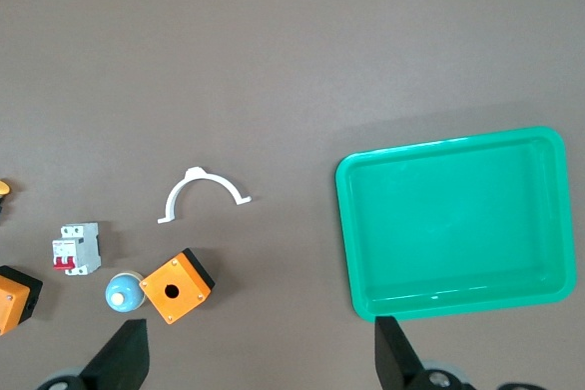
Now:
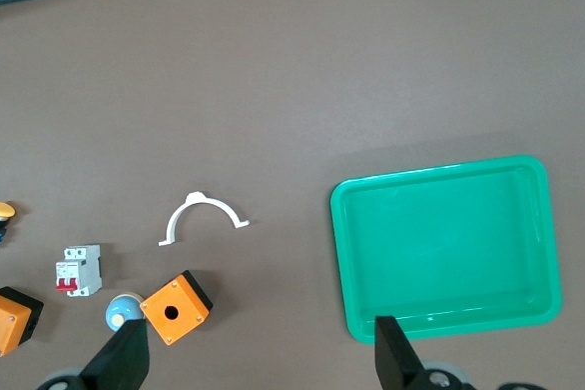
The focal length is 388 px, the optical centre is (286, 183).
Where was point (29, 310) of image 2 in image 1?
[28, 289]
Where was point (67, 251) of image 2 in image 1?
[64, 229]
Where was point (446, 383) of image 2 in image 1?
on the gripper
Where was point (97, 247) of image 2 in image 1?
[95, 225]
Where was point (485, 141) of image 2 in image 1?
[499, 112]
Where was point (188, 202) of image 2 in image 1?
[187, 178]
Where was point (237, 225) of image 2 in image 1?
[238, 201]
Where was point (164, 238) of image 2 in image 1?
[163, 215]
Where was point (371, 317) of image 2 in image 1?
[377, 296]
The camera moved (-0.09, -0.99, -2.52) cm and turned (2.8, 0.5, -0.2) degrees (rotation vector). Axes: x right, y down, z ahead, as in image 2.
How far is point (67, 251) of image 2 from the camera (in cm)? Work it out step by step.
In image 1: (64, 229)
Lens distortion: small
Without the rotation = (64, 229) rotated by (-2.8, -0.5, 0.2) degrees = (58, 248)
Disparity in x = 58 - 67 = -9 px, too small to triangulate
Estimated depth ≈ 61.1 cm
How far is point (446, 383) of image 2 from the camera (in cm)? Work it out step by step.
In image 1: it moves with the camera, so can't triangulate
Estimated depth ≈ 10.1 cm
